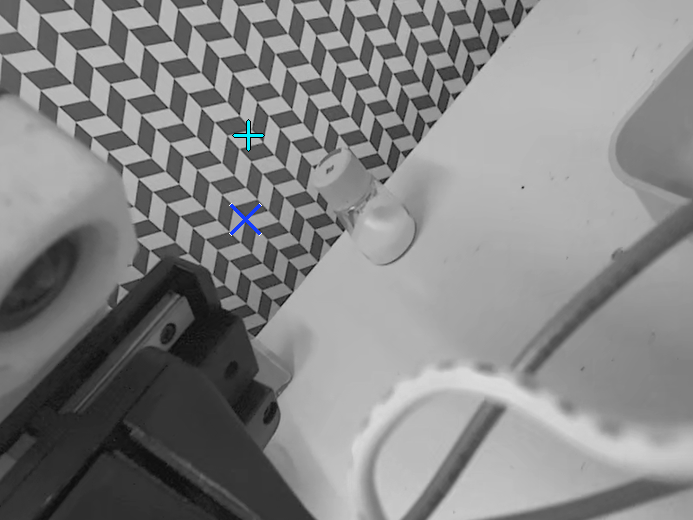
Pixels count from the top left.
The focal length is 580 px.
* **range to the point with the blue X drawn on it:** 71.7cm
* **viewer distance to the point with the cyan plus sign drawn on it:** 68.6cm
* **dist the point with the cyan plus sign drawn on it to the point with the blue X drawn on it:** 9.7cm
